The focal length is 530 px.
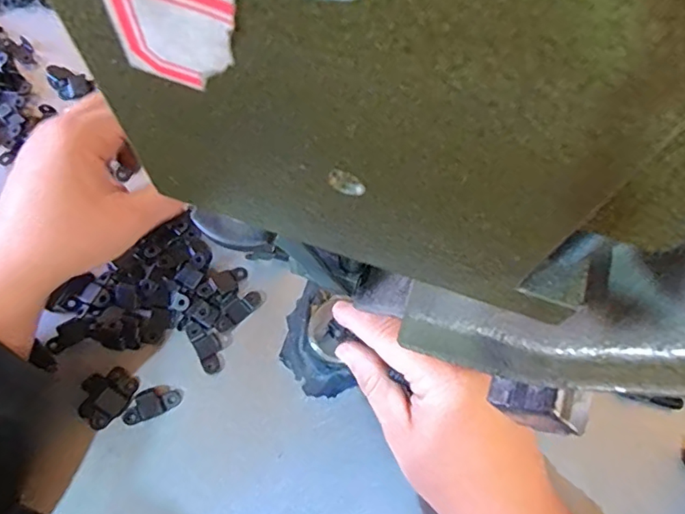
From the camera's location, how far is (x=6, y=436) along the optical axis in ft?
0.979

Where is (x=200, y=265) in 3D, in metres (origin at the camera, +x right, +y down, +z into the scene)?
(-0.094, 0.005, 0.350)

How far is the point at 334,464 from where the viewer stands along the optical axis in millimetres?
315

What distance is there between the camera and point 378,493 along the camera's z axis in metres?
0.309

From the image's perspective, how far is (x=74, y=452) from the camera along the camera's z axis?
31.8 centimetres

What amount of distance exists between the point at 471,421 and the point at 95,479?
222 mm

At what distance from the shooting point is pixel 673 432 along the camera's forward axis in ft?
1.076

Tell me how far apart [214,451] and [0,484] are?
0.116 metres

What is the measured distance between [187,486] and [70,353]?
0.110 meters

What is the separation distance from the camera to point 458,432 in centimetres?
23.5

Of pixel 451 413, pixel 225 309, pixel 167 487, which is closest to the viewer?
pixel 451 413

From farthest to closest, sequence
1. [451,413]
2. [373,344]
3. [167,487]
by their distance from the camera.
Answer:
[167,487] > [373,344] > [451,413]

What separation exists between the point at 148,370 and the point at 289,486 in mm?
112

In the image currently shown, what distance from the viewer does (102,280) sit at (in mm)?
349

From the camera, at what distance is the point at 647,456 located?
321mm

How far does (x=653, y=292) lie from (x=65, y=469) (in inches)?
12.86

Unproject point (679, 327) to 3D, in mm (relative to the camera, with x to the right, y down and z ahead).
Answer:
(68, 14, 107)

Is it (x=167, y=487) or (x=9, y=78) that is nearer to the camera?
(x=167, y=487)

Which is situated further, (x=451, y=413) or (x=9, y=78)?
(x=9, y=78)

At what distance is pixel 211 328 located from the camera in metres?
0.340

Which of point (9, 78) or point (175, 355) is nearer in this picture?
point (175, 355)

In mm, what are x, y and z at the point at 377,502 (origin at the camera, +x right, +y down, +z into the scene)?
(20, 142, 308)

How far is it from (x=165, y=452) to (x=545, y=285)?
28.2 cm
